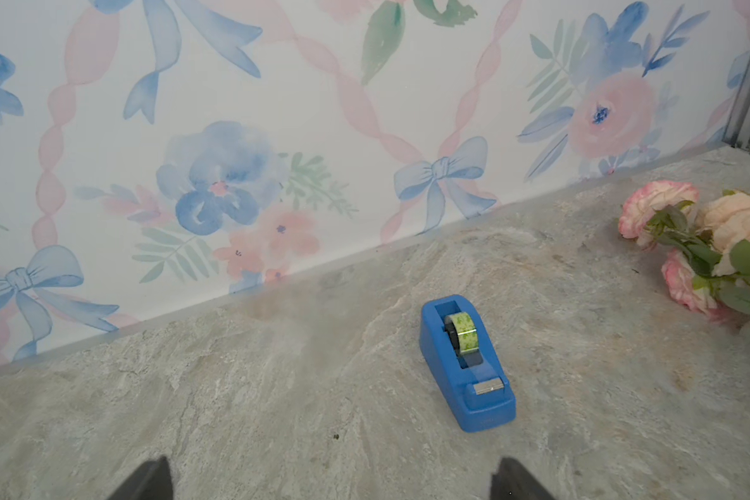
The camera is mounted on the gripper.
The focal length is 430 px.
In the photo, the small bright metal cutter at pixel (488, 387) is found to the right of the gripper.
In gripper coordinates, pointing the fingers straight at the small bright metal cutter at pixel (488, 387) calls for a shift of 13.6 centimetres to the right and 18.8 centimetres down.
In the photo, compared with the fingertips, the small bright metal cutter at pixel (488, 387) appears higher.
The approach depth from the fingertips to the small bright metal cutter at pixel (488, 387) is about 20.9 centimetres.
